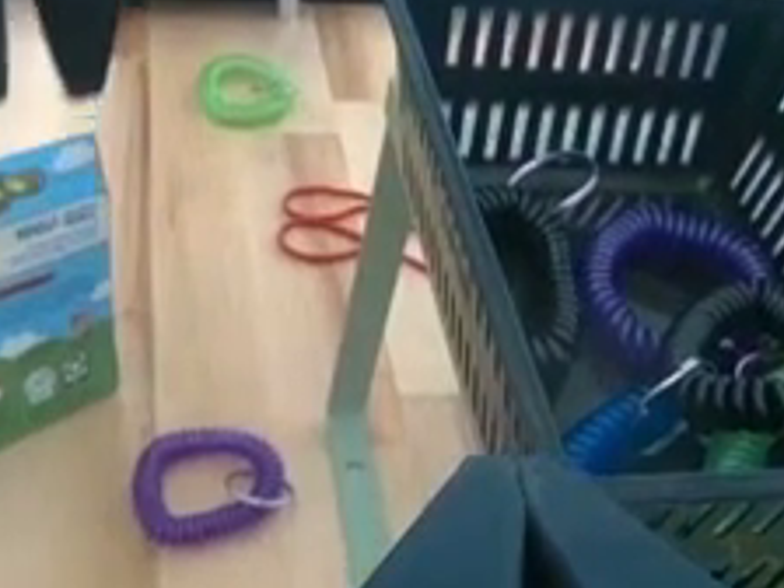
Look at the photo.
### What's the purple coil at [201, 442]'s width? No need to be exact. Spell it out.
fifty-one millimetres

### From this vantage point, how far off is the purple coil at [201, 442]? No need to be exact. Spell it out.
four hundred seven millimetres

